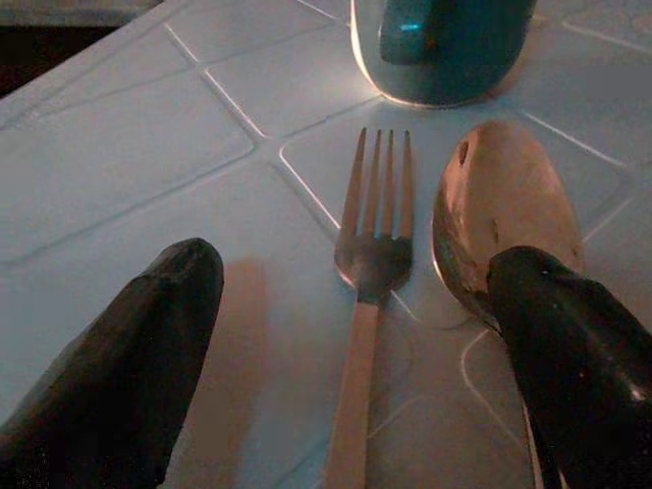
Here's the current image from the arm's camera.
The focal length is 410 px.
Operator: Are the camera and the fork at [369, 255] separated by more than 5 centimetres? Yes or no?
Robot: Yes
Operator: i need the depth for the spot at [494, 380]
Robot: 9.7 centimetres
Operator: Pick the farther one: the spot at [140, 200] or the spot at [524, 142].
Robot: The spot at [140, 200]
